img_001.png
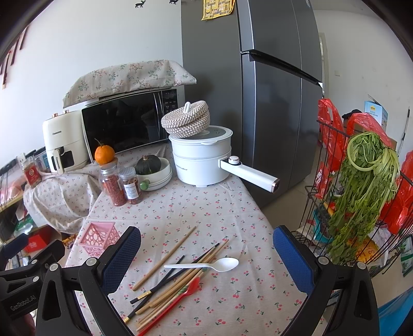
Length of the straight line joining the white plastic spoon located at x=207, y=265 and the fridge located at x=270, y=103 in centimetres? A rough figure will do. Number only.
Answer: 58
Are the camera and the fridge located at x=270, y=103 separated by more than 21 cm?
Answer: yes
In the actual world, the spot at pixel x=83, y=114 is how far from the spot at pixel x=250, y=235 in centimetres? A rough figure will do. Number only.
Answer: 80
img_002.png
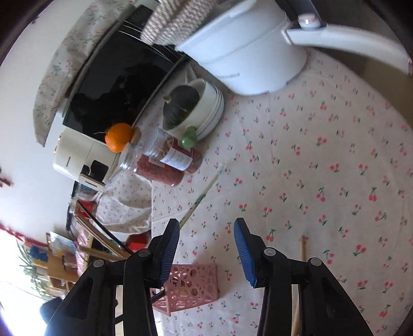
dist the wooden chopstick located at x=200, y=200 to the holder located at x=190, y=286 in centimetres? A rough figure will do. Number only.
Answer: 18
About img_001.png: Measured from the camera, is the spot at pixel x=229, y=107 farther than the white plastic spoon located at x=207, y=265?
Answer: yes
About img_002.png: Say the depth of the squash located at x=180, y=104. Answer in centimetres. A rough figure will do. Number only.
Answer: 33
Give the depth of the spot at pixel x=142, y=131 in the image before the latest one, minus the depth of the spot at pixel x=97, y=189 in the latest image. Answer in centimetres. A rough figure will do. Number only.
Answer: 15
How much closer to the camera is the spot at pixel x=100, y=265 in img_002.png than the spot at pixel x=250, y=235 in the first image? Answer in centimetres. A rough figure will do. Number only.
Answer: 35
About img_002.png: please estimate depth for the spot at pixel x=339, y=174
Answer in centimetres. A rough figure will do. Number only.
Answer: 16
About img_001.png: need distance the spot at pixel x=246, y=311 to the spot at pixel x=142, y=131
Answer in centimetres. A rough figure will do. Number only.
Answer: 79
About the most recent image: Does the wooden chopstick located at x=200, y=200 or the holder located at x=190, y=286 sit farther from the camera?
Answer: wooden chopstick
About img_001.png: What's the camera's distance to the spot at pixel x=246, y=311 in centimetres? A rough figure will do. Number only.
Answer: 23
